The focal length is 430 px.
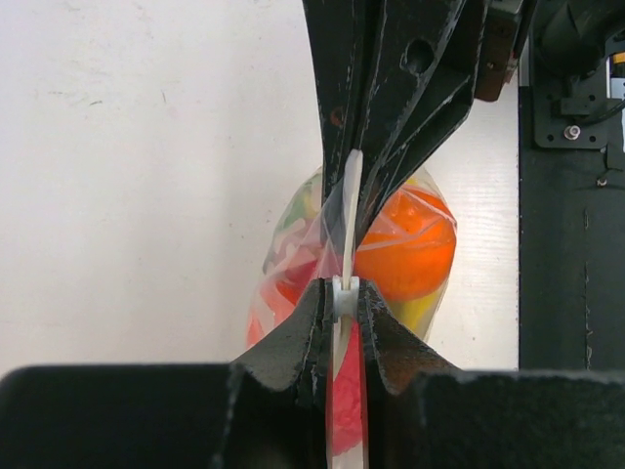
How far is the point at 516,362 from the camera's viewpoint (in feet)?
1.221

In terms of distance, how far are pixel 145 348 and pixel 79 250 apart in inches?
4.50

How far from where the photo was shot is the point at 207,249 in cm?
41.3

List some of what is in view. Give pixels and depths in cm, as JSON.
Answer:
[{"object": "zipper", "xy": [353, 205], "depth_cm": 14.0}]

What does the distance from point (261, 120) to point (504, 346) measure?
0.313 meters

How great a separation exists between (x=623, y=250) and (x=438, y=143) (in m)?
0.319

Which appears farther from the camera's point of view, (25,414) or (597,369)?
(597,369)

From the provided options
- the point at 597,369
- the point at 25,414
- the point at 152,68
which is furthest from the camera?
the point at 152,68

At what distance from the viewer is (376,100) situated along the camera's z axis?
0.400 feet

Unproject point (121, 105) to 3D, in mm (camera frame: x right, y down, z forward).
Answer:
(-187, -127, 435)

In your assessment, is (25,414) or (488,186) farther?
(488,186)

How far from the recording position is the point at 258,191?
0.412 meters

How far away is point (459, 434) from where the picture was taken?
0.095 feet

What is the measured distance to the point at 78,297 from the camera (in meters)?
0.423

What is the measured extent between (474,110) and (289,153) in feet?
0.598

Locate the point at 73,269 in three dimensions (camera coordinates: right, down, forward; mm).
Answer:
(-227, 33, 426)

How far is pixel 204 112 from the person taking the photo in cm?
42.4

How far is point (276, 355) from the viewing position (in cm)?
8.2
